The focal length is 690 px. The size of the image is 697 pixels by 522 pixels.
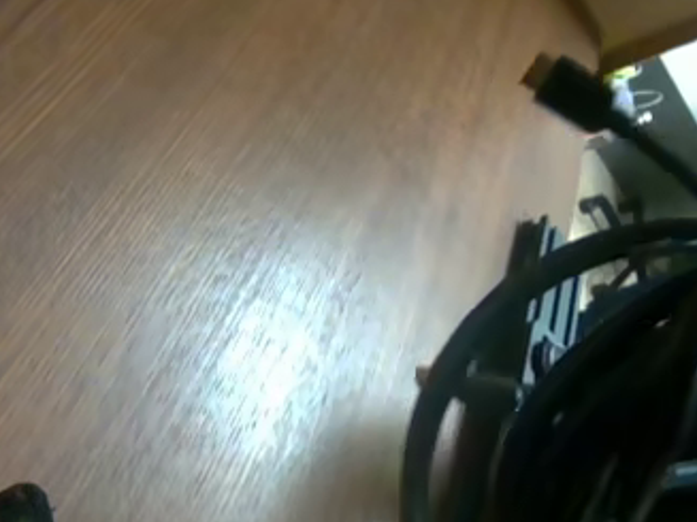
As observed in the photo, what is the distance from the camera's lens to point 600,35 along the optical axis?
0.76 m

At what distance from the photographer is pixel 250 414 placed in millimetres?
313

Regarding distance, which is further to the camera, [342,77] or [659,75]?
[659,75]

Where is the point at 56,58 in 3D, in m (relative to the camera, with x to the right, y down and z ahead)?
(-0.118, -0.082, 0.292)

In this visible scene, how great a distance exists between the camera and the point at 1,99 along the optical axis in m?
0.27

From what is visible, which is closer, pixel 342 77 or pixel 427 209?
pixel 342 77

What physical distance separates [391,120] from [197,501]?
0.26 meters

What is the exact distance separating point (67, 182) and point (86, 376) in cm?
7.7

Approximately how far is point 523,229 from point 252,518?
31.9cm

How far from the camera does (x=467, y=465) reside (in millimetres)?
389

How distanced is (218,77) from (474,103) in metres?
0.24

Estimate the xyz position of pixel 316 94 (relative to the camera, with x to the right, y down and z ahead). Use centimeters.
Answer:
(-1.7, -9.4, 39.9)

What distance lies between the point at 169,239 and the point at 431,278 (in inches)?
7.14

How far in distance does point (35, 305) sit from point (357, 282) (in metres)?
0.17

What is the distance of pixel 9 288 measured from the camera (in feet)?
0.84

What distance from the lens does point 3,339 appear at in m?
0.25

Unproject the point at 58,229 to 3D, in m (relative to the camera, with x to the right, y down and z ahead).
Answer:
(-0.110, -0.012, 0.274)

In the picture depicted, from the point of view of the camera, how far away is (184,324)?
30.1 centimetres

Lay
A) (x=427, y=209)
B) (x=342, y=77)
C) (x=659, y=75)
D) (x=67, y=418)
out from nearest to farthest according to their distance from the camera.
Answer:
(x=67, y=418) < (x=342, y=77) < (x=427, y=209) < (x=659, y=75)

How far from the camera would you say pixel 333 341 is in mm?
361

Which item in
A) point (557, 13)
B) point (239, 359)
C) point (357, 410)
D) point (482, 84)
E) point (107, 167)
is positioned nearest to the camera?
point (107, 167)

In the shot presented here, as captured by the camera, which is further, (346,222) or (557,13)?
(557,13)

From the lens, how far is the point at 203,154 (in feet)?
1.09
